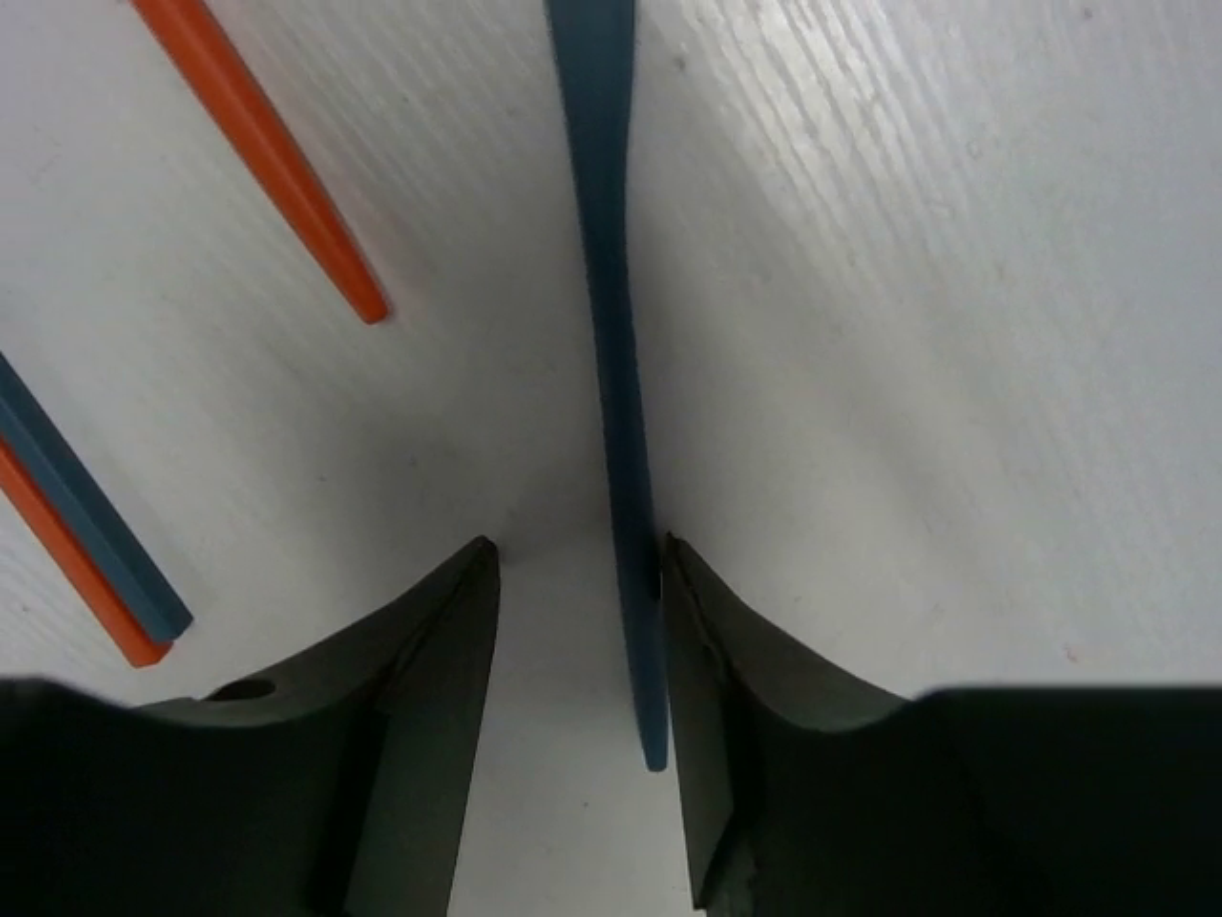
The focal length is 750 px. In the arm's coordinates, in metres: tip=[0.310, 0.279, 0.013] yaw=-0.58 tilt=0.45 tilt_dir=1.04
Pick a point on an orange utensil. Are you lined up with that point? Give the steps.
Orange utensil: at (184, 27)
Where the gripper would land: (579, 553)
Gap right in the picture ≈ -0.054 m
Gap up in the picture ≈ 0.090 m
Picture right, in the arm's axes = (cos(yaw), sin(yaw)) = (cos(-0.58), sin(-0.58)) = (0.836, -0.548)
Picture up, in the arm's axes = (-sin(yaw), cos(yaw)) = (0.548, 0.836)
Move = gap right * picture right + gap up * picture up = -0.054 * (0.836, -0.548) + 0.090 * (0.548, 0.836) = (0.004, 0.105) m
New position = tip + move = (0.310, 0.279) + (0.004, 0.105) = (0.314, 0.384) m
Length of the move = sqrt(0.004^2 + 0.105^2) = 0.105 m
Lined up (within 0.02 m)? 0.105 >= 0.02, so no
